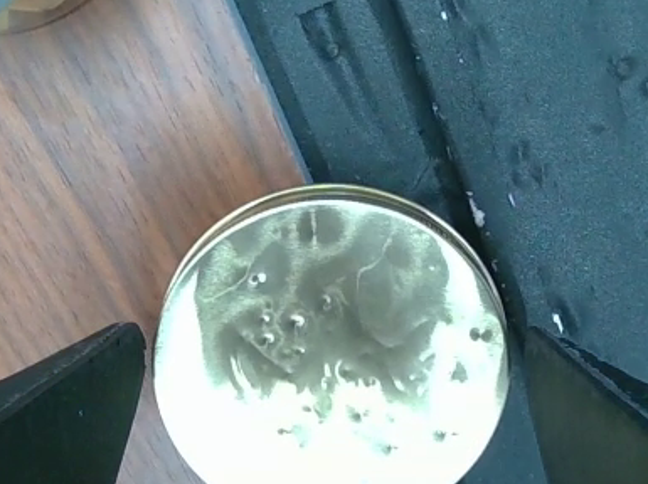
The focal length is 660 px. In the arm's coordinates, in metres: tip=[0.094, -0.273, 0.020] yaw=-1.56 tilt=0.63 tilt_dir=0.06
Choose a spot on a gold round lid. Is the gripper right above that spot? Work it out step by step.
Gold round lid: pixel (330, 355)
Going straight down, the gripper lands at: (333, 342)
Gap right in the picture ≈ 0.001 m
Gap up in the picture ≈ 0.002 m
Picture right, in the arm's axes = (cos(yaw), sin(yaw)) = (cos(-1.56), sin(-1.56)) = (0.011, -1.000)
Picture up, in the arm's axes = (-sin(yaw), cos(yaw)) = (1.000, 0.011)
Move = gap right * picture right + gap up * picture up = 0.001 * (0.011, -1.000) + 0.002 * (1.000, 0.011) = (0.002, -0.001) m
Goal = tip + move = (0.094, -0.273) + (0.002, -0.001) = (0.096, -0.274) m
Distance to move = sqrt(0.002^2 + (-0.001)^2) = 0.002 m
Lined up (within 0.02 m)? 0.002 < 0.02, so yes
